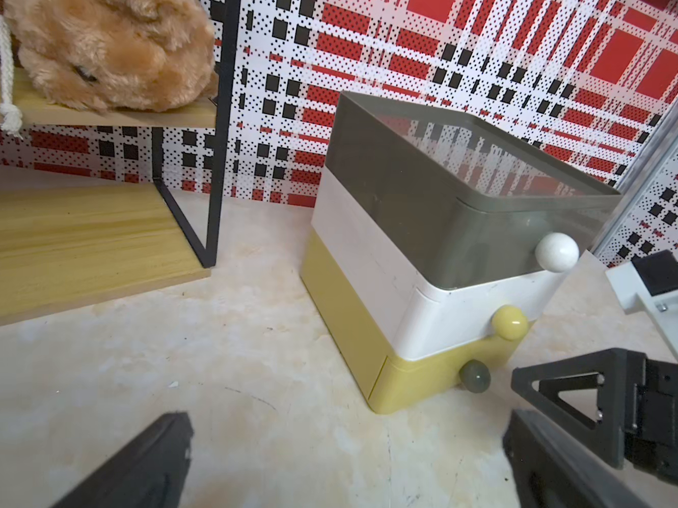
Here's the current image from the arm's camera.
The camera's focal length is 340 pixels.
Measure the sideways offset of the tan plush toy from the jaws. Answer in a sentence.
Centering the tool tip on the tan plush toy calls for a sideways translation of 141 millimeters left.
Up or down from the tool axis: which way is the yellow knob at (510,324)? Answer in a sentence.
In the gripper's own frame, the vertical direction toward the yellow knob at (510,324) is down.
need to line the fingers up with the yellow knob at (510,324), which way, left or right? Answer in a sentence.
Relative to the gripper, the yellow knob at (510,324) is on the right.
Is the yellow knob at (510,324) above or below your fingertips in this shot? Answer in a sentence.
The yellow knob at (510,324) appears above the fingertips in the shot.
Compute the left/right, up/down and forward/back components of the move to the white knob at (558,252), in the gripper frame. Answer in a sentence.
The hand-frame displacement from the fingertips to the white knob at (558,252) is 155 millimeters right, 38 millimeters down and 159 millimeters forward.
